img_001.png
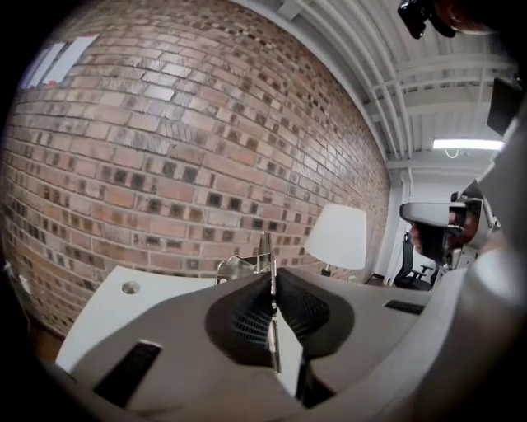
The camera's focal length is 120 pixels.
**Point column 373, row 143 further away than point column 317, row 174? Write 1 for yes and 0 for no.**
1

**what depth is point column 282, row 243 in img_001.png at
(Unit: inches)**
22.8

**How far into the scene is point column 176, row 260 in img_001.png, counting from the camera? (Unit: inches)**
13.6

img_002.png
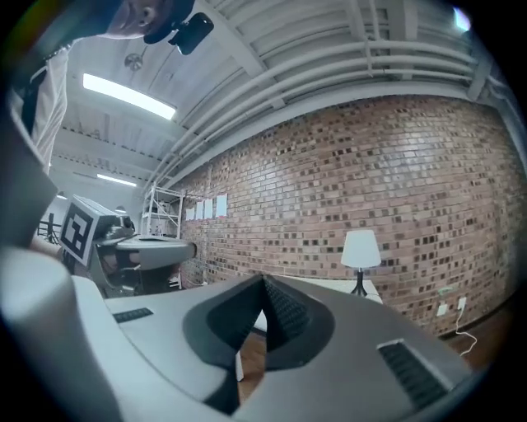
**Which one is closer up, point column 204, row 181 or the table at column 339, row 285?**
table at column 339, row 285

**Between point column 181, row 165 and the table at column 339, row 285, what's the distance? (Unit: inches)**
133.3

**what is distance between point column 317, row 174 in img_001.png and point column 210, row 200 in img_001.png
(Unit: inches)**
22.1

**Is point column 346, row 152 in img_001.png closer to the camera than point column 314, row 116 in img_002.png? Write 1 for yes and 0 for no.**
1

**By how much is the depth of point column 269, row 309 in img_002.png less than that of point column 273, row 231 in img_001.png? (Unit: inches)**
18.1

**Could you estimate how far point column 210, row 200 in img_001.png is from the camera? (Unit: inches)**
15.4

